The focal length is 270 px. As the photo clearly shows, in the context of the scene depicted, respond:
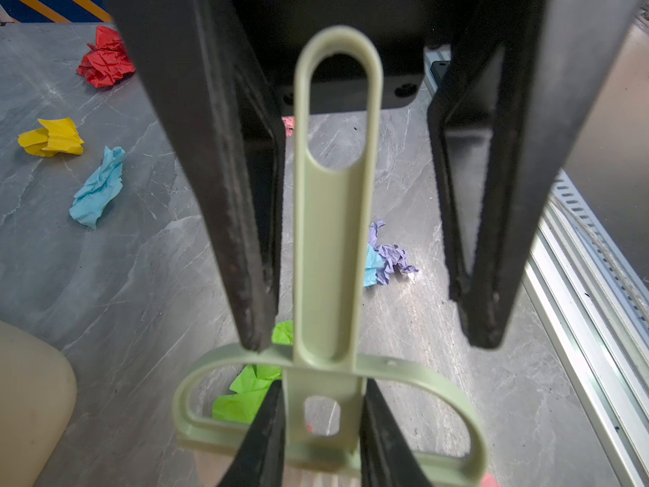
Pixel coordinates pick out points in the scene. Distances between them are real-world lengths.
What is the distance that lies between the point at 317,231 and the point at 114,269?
290 mm

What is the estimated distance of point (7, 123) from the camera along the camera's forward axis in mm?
337

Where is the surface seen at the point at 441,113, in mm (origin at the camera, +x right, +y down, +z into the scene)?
(37, -38, 85)

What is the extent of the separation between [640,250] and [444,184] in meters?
0.429

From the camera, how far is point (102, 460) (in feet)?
0.682

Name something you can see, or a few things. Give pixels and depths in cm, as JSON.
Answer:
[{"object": "matching brush", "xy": [335, 253], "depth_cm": 7.1}]

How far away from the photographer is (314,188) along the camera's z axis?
65 millimetres

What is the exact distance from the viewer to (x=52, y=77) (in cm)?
37.8

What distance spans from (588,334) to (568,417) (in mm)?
87

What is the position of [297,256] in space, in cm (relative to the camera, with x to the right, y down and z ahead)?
(-0.7, 0.3, 7.1)

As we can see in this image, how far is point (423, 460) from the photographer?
9.3 cm

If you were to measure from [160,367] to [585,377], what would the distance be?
0.394 m

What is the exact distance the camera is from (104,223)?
0.290 meters

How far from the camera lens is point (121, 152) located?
312 mm

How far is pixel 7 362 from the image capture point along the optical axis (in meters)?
0.165

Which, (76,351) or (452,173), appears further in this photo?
(76,351)

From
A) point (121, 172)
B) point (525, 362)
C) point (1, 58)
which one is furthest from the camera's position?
point (1, 58)
